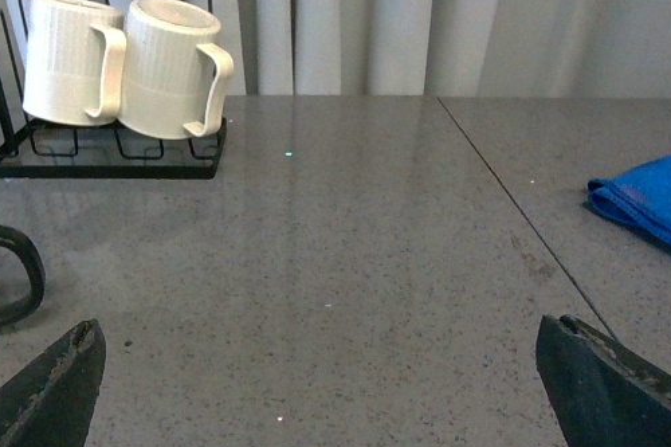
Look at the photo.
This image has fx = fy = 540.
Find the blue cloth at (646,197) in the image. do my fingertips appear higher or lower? Lower
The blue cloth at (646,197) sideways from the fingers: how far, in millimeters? Right by 296 mm
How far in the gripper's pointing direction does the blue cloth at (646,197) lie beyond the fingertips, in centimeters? Approximately 29.3 cm
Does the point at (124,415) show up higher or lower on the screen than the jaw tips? Lower
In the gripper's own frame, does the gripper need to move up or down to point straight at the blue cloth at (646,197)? Down
